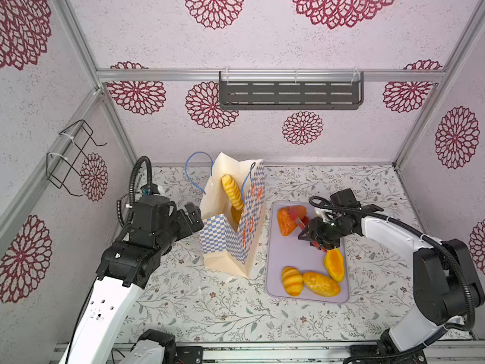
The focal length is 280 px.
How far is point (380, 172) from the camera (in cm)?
121.9
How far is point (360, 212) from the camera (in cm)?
67.7
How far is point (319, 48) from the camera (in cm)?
89.9
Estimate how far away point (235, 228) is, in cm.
71.2
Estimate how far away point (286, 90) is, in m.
0.938
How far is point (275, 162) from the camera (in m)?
1.280
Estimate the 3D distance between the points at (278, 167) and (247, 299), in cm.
59.5
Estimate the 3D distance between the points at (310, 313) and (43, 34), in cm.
107.5
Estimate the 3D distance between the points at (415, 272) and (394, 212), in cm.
63.4
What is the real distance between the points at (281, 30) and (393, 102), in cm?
51.7
